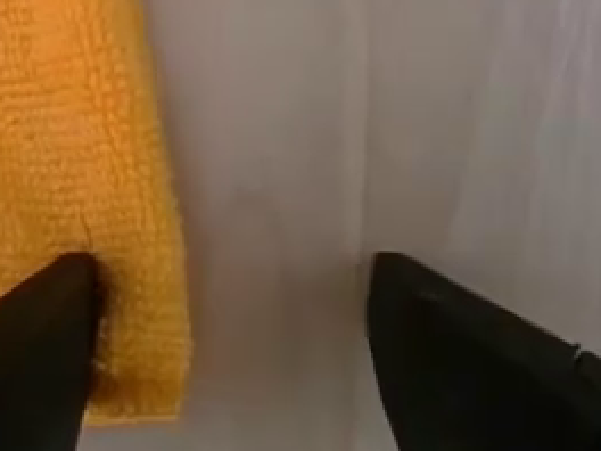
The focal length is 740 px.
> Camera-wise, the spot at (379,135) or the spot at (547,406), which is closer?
spot at (547,406)
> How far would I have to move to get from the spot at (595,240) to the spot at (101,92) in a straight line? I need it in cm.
6.9
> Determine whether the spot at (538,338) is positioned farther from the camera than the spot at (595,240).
no
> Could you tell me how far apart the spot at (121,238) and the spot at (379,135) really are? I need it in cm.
3.8
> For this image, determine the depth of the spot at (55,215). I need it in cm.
10.0
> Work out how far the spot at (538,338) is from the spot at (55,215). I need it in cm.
6.2
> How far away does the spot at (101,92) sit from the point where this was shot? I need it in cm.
9.8
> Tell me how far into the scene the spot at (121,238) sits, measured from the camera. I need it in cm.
10.0
